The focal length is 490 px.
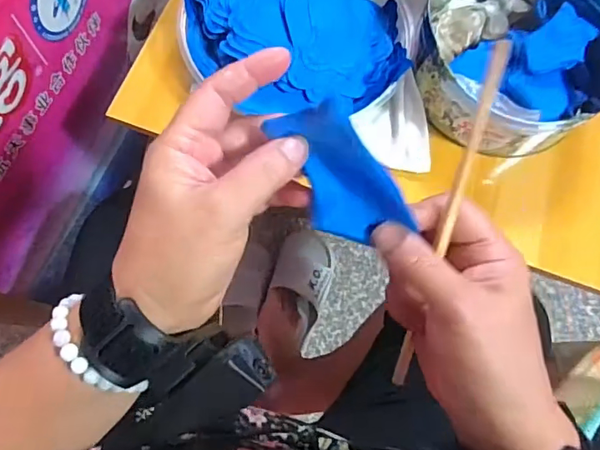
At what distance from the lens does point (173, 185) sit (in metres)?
0.226

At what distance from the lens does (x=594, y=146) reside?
51.8cm

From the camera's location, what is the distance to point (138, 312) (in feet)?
0.729

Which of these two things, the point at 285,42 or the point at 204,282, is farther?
the point at 285,42

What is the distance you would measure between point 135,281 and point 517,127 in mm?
369

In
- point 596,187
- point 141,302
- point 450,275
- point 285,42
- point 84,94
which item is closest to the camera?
point 141,302

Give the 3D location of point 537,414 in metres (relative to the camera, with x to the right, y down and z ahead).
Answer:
(0.116, 0.093, 0.263)

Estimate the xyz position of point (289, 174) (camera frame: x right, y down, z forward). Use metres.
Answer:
(-0.006, -0.025, 0.240)

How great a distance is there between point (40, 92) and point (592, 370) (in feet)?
2.794

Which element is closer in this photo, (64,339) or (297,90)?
(64,339)

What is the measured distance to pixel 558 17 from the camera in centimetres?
48.8

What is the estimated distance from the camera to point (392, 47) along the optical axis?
51.0cm

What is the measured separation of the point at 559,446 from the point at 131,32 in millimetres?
623

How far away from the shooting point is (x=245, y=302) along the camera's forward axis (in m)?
0.848

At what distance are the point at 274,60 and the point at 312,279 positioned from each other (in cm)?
66.0

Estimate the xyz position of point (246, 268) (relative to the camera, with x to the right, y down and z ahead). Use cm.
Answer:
(-9.5, 7.4, 85.4)

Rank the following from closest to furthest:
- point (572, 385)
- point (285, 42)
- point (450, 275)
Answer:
point (450, 275) → point (285, 42) → point (572, 385)

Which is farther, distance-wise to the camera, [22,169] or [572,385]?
[572,385]

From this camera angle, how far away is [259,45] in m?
0.454

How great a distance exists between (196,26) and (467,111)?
0.903 ft

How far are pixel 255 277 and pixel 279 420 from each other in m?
0.450

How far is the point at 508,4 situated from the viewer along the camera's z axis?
0.525 meters

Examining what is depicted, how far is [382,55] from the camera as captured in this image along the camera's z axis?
1.667 ft
